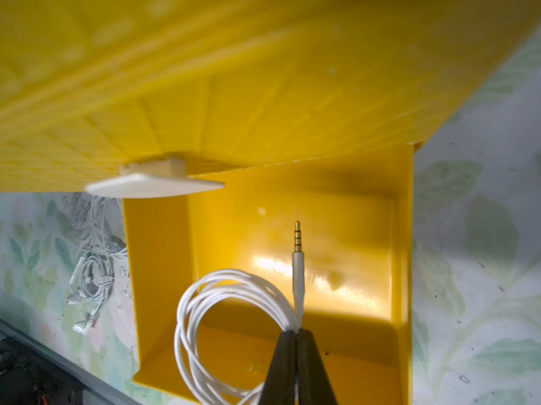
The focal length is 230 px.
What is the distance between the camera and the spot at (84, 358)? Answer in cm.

It's roughly 33 cm from the lens.

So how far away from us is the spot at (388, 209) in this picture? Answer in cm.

15 cm.

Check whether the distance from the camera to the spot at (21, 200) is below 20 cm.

No.

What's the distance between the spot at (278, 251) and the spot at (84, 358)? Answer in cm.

Around 34 cm, point to point.

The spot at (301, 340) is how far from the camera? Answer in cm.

That's 8 cm.

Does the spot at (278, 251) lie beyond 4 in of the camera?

Yes.

